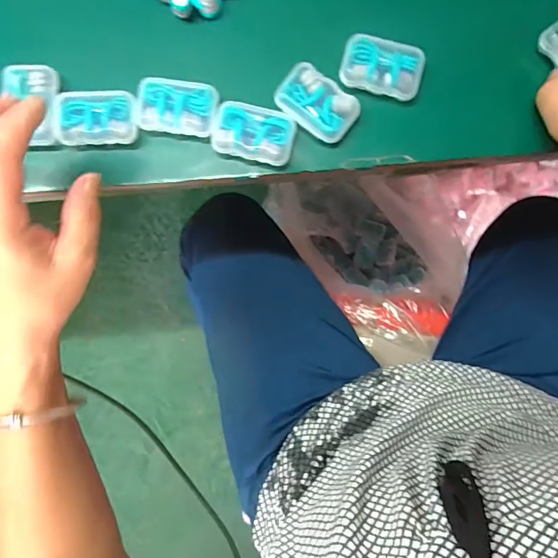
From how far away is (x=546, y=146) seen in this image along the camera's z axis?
0.979 feet

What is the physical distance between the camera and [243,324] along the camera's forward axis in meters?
0.497

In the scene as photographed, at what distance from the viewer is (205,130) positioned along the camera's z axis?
295mm

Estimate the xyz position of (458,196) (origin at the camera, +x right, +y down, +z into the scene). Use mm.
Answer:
(380, -175, 890)

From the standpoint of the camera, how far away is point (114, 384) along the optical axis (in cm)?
100.9

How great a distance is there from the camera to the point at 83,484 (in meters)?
0.278

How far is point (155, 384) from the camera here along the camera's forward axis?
3.430ft

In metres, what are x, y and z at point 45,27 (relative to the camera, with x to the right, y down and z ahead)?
(-0.219, -0.237, 0.394)

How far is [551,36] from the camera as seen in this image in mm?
299

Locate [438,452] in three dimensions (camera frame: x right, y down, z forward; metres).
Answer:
(0.113, 0.123, 0.297)

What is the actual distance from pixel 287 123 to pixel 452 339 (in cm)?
36.0

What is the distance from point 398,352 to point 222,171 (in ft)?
1.071

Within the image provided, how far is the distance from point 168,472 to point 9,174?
0.979 metres

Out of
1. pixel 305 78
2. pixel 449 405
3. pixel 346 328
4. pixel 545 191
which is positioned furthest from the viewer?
pixel 545 191

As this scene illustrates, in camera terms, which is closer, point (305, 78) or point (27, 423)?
point (27, 423)

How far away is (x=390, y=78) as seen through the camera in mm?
298

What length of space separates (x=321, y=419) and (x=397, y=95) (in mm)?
284

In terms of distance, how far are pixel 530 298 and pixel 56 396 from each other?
0.501m

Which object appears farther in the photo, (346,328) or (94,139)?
(346,328)

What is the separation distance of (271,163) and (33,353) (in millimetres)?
191

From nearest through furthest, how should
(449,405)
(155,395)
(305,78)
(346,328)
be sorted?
(305,78)
(449,405)
(346,328)
(155,395)

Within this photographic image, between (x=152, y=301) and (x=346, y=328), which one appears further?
(x=152, y=301)

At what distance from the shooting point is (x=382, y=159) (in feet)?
1.004
